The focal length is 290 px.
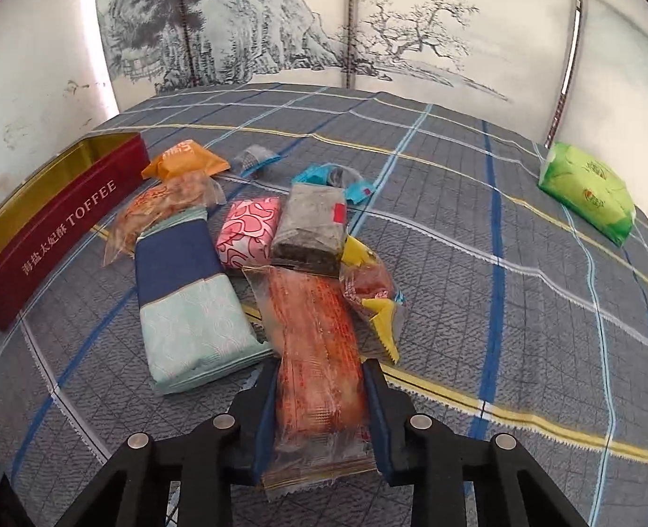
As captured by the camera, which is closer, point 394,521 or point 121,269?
point 394,521

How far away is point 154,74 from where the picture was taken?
0.723 metres

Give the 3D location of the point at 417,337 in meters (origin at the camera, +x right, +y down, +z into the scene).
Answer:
(0.047, 0.037, 0.138)

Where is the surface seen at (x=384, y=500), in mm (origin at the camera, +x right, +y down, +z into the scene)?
(25, 92, 84)

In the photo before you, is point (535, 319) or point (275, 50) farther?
point (275, 50)

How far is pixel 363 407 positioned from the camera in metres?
0.093

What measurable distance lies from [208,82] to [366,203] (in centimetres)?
82.2

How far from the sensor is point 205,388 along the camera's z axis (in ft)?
0.384

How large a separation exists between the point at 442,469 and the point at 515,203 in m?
0.264

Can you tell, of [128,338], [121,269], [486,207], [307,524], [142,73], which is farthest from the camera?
[142,73]

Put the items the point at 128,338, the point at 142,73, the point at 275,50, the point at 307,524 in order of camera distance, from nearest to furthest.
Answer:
the point at 307,524
the point at 128,338
the point at 275,50
the point at 142,73

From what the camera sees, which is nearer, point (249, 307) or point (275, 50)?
point (249, 307)

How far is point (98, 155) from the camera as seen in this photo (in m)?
0.288

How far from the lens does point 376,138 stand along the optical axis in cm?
31.1

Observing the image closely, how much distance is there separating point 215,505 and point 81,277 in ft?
0.687

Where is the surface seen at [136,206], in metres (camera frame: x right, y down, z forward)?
(-0.140, -0.046, 0.182)

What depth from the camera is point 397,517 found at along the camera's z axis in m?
0.079

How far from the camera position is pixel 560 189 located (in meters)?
0.242

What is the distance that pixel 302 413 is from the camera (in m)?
0.086

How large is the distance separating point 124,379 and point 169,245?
85mm

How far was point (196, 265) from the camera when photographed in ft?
0.493

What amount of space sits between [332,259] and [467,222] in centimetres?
12.7

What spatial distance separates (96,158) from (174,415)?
382 millimetres
